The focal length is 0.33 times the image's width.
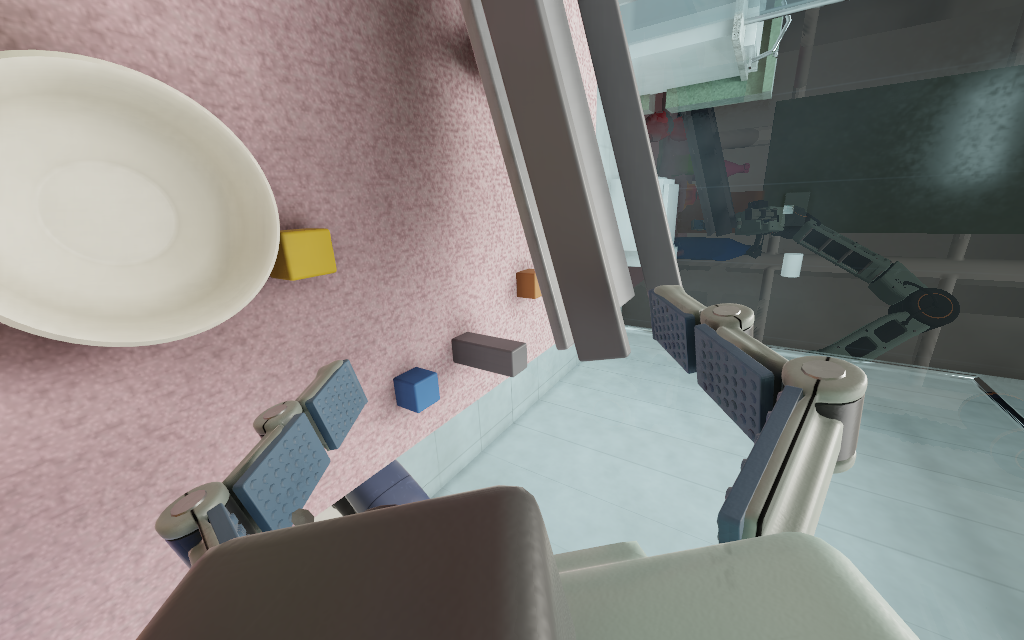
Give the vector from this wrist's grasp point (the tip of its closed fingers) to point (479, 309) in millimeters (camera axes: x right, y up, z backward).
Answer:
(-28, 24, -212)

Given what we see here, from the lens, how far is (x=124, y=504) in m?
0.174

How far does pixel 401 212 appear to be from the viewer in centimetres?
28.5

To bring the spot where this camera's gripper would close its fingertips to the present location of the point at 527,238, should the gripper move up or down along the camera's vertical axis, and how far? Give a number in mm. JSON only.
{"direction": "up", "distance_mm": 59}

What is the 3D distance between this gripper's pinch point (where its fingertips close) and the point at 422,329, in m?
0.164

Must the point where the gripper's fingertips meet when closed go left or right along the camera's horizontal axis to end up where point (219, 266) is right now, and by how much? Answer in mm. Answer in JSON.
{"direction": "left", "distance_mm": 135}

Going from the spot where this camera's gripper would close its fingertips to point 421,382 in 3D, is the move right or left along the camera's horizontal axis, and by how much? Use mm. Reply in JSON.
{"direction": "left", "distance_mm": 65}

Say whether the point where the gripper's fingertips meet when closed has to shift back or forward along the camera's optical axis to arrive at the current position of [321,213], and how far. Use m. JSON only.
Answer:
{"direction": "forward", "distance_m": 0.062}

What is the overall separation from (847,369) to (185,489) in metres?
0.280

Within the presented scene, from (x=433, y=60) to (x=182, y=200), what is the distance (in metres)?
0.211

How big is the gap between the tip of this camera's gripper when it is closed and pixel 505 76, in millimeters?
132

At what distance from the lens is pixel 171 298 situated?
16.6 cm

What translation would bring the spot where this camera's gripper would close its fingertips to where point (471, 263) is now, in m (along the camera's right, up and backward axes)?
(-0.034, 0.068, -0.191)

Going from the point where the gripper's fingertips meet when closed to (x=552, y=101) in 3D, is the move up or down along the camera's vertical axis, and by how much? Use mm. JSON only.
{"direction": "up", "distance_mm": 114}

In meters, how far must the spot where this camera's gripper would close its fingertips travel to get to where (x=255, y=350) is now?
0.147

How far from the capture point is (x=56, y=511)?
156mm

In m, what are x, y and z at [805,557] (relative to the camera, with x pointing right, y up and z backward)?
(0.032, -0.026, -0.040)

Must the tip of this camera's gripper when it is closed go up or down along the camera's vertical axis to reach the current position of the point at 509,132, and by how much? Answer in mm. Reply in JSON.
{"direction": "up", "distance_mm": 114}

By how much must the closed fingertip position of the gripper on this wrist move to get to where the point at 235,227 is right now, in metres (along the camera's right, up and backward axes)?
(-0.129, 0.058, -0.009)

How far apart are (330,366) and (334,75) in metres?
0.185
